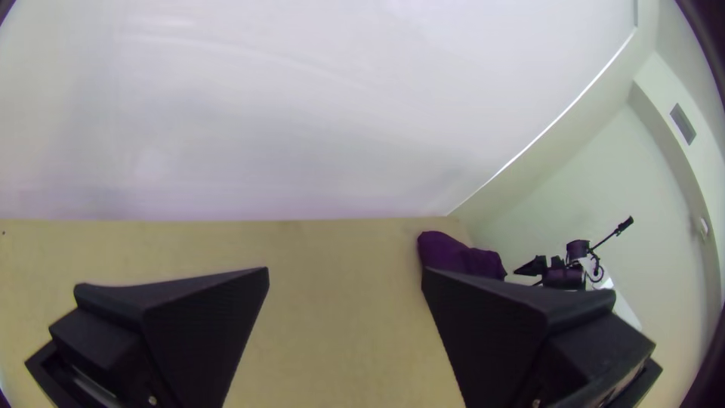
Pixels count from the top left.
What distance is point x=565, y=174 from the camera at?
The camera is separated from point x=565, y=174 by 134.7 centimeters.
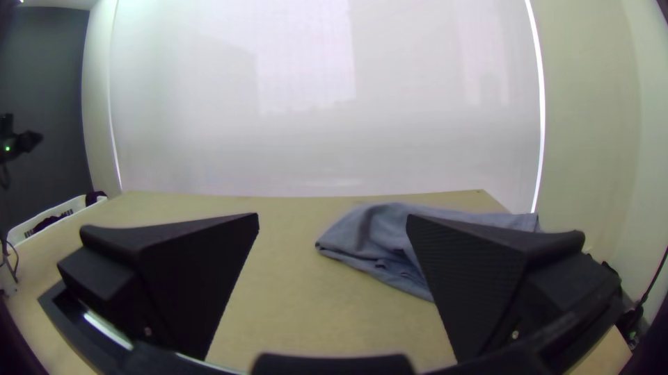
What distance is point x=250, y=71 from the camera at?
The camera is separated from point x=250, y=71 by 67.2 centimeters.
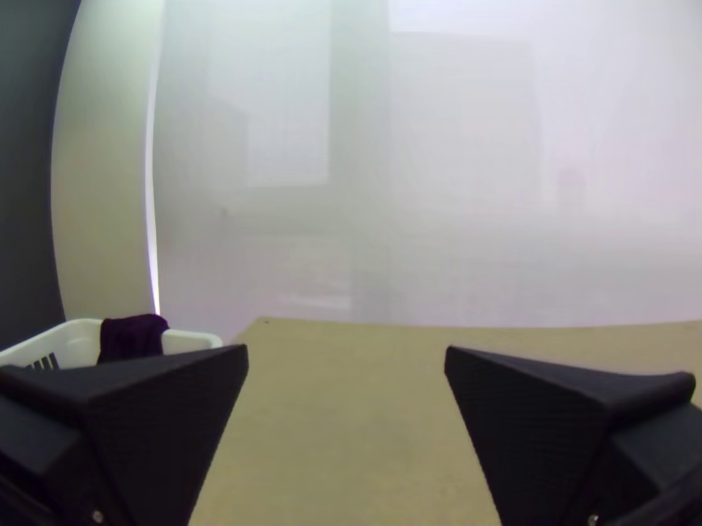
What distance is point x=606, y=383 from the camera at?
The camera is separated from point x=606, y=383 by 5.0 centimeters.
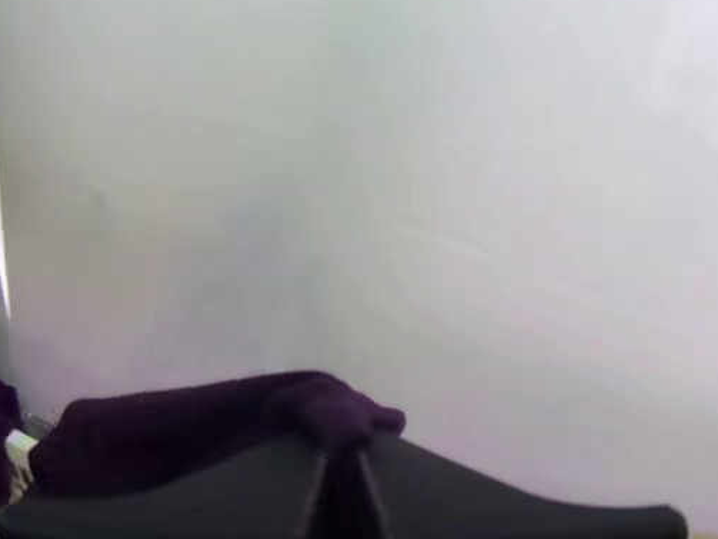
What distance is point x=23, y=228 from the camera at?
The camera is separated from point x=23, y=228 by 61.9 centimeters.
